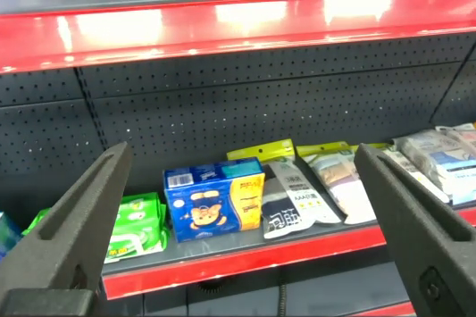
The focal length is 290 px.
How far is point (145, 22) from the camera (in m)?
0.230
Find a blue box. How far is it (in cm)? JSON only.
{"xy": [212, 198], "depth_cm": 47.8}
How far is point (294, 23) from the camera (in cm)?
24.8
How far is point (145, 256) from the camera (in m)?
0.518
